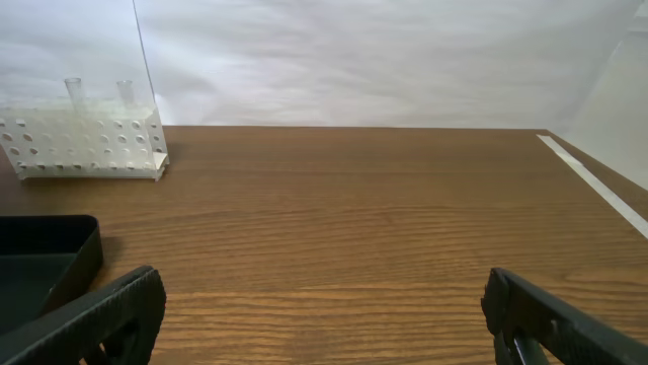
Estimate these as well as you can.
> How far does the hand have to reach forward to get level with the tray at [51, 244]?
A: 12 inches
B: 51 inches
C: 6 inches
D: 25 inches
C
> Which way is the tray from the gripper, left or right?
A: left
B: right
A
